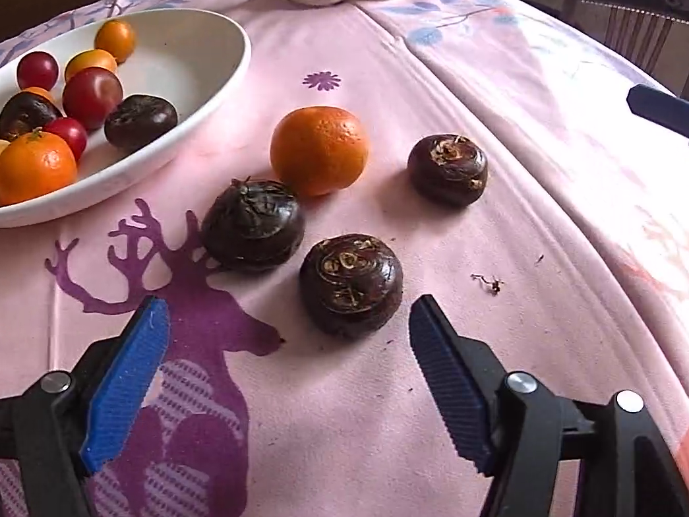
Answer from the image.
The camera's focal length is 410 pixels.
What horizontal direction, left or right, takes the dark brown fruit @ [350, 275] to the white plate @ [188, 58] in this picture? Left
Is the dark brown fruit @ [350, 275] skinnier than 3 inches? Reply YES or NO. YES
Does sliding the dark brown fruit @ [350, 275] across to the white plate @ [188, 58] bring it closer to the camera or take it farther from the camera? Farther
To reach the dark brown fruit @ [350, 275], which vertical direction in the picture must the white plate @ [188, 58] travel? Down
